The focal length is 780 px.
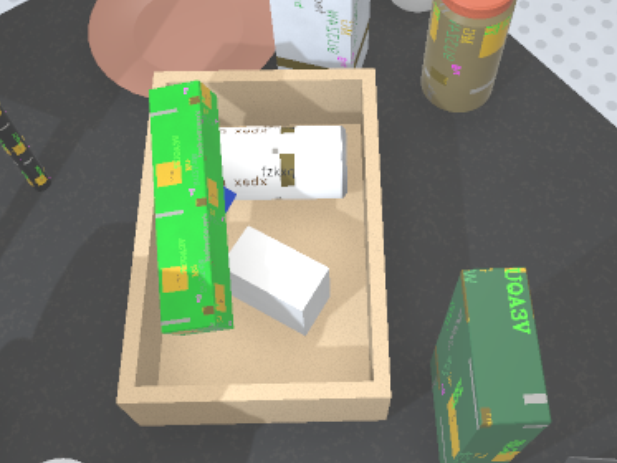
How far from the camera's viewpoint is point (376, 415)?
0.624m

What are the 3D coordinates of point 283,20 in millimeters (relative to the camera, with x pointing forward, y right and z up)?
(698, -22, 189)

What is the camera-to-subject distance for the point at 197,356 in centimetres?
66.6

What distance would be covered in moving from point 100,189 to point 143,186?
10.5cm

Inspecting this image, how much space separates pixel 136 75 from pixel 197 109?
0.206 m

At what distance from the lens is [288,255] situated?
25.04 inches

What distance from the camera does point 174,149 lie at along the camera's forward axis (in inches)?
24.06

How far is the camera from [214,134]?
2.076 feet

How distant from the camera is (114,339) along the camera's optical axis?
2.228ft

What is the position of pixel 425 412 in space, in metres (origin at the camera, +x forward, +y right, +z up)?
(0.640, 0.096, -0.149)

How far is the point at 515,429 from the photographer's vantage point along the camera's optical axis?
449 millimetres

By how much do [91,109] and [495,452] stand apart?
1.673ft

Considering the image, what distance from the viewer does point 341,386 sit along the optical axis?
577mm

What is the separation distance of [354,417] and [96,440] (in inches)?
8.21

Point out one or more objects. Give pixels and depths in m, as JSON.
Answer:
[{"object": "jar", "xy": [467, 30], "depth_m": 0.654}]
